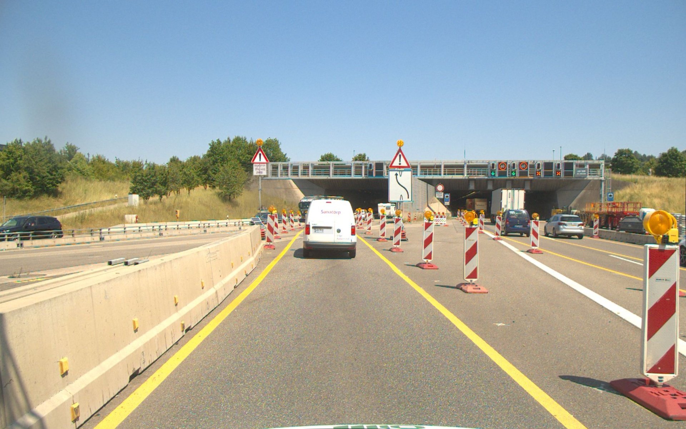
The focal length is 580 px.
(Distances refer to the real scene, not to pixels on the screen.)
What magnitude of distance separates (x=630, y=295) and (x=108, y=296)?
9.97 meters

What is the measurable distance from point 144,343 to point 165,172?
75.9m

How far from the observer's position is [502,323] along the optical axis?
26.8 ft

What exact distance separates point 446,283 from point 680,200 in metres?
65.5

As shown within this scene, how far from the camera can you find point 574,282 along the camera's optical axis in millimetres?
13159

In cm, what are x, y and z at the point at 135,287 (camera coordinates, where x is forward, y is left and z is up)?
(553, 204, -70)

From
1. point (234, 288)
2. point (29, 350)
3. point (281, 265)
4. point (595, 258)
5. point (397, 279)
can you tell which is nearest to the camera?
point (29, 350)

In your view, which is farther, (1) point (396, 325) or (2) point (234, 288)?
(2) point (234, 288)

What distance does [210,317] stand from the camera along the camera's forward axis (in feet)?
27.2

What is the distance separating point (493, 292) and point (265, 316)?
5009mm

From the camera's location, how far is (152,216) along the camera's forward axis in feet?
233

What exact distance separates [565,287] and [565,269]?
450 centimetres

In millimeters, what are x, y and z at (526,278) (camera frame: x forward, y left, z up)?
(13896, -4283, -1555)

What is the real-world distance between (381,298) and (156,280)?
5007mm

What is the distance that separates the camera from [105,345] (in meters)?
4.66

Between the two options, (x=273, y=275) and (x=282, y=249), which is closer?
(x=273, y=275)

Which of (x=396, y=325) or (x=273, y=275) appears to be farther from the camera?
(x=273, y=275)

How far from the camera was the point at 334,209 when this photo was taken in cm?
1802

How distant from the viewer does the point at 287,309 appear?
9.00 meters

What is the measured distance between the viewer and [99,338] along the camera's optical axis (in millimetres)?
4536

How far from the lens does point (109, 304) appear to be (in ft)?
16.0

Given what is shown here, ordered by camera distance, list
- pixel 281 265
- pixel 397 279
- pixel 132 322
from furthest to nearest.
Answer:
1. pixel 281 265
2. pixel 397 279
3. pixel 132 322

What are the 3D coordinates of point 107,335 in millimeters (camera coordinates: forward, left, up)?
(4775, 2000, -985)
